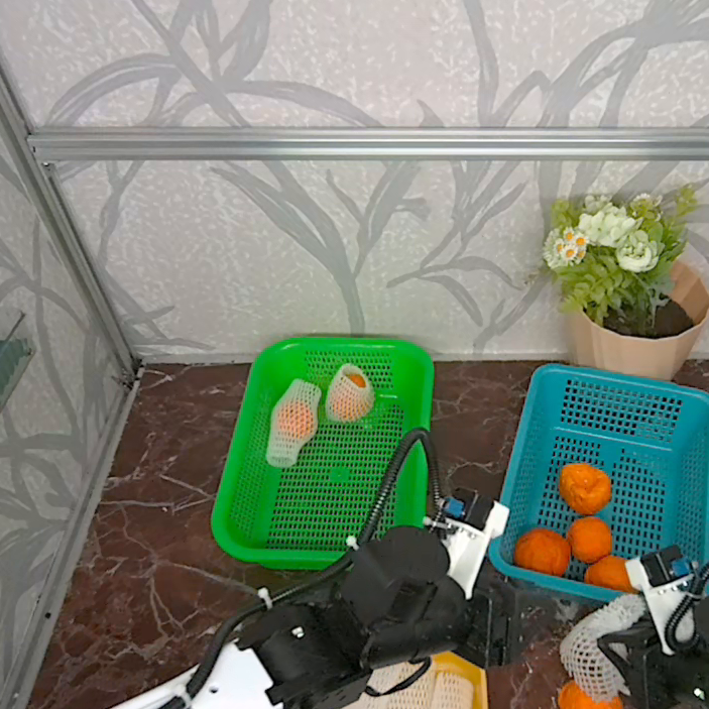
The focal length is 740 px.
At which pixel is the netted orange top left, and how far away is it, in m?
(296, 411), 1.069 m
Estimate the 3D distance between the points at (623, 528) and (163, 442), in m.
0.691
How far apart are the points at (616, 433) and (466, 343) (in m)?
0.305
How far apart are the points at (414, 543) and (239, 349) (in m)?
0.789
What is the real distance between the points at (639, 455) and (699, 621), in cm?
53.2
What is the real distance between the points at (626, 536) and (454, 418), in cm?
31.8
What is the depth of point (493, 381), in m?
1.206
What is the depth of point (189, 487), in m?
1.072
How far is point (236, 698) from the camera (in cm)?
50.4
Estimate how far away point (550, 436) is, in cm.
111.6
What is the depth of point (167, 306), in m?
1.187
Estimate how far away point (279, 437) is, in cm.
105.9
